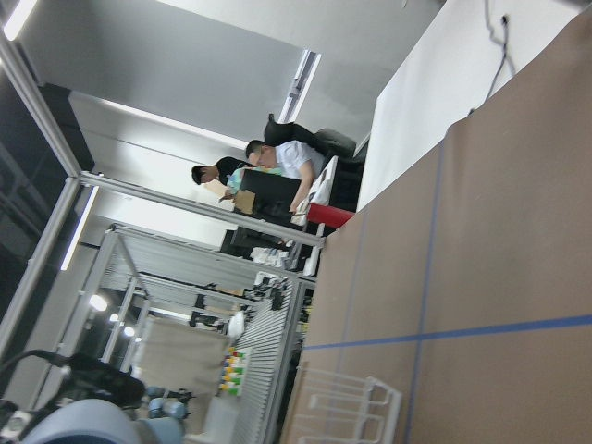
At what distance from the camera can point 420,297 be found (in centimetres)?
69.6

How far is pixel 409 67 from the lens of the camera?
4.325ft

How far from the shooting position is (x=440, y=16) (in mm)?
1228

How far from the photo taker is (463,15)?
107.7cm
